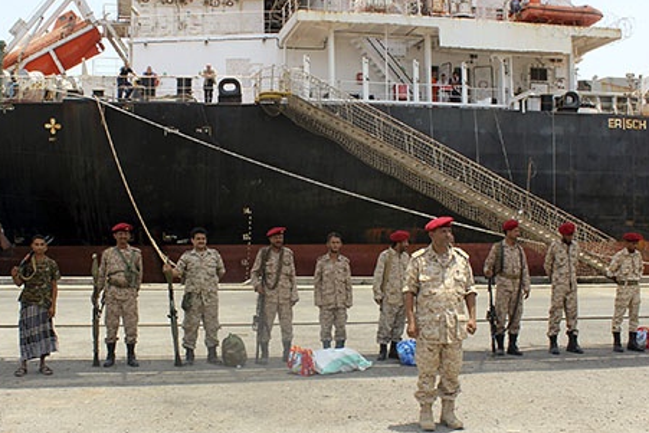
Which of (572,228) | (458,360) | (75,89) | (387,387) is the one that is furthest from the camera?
(75,89)

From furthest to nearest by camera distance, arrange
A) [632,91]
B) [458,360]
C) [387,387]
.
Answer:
[632,91], [387,387], [458,360]

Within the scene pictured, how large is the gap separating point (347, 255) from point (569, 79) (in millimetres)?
8229

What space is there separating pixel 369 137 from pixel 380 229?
7.78 feet

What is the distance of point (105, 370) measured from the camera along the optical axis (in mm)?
6476

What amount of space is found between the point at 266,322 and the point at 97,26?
13861mm

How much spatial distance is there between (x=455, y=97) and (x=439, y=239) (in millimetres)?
13056

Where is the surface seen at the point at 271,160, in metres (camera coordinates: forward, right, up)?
(15.30, -1.19, 1.25)

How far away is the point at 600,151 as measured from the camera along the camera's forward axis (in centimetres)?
1761

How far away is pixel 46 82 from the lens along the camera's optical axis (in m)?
14.8

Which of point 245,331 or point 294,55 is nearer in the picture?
point 245,331

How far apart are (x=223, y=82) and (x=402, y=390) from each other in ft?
36.0

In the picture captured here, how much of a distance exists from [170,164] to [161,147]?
42 cm

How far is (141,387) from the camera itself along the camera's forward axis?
575 cm

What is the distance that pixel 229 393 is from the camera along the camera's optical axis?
558 cm

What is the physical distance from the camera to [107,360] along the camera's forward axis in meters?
6.70

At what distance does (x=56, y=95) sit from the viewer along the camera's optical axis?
1490 cm

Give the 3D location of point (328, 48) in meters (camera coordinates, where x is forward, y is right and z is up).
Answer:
(16.88, 0.09, 4.09)

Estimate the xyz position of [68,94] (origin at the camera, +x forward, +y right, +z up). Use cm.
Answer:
(1492, -565, 270)

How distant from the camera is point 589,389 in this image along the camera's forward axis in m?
5.79

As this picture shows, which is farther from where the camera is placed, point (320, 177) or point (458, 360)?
point (320, 177)

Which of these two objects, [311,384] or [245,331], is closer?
[311,384]

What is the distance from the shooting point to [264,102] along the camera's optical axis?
48.7 feet
